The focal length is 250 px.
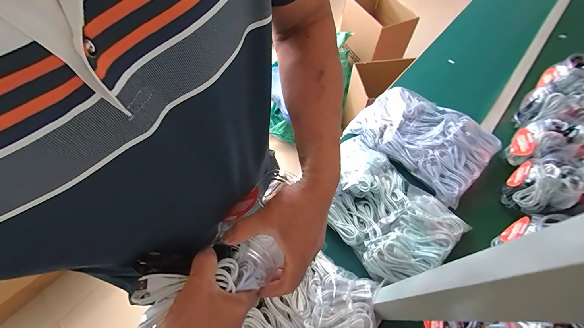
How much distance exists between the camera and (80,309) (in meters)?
1.115

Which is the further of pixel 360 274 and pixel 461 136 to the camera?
pixel 461 136

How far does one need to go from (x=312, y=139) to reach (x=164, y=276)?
24.3 cm

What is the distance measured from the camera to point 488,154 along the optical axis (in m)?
0.668

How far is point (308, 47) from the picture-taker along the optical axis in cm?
32.6

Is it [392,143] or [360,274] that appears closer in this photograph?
[360,274]

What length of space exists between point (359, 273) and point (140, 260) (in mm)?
418

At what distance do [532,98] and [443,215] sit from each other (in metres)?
0.466

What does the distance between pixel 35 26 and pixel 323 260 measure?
1.799ft

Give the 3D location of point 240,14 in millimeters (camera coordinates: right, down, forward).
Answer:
(-42, -123, 209)

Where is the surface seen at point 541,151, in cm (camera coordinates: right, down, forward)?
(60.6, -3.0, 61.6)

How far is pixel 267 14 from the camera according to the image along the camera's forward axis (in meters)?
0.222

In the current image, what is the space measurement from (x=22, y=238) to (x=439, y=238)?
0.643 m

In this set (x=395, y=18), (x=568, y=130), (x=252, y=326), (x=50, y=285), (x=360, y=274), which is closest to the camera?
(x=252, y=326)

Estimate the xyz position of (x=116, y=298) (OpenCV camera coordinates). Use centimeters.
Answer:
(-83.7, 64.2, 121.1)

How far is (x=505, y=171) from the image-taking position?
69.2 cm

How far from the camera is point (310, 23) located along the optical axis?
1.063ft

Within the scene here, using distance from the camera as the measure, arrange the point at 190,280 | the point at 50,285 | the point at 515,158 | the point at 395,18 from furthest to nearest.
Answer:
1. the point at 395,18
2. the point at 50,285
3. the point at 515,158
4. the point at 190,280

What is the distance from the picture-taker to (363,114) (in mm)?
757

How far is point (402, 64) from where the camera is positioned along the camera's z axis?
1288 millimetres

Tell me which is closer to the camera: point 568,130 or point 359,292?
point 359,292

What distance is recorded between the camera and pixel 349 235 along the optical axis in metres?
0.571

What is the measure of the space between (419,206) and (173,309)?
20.58 inches
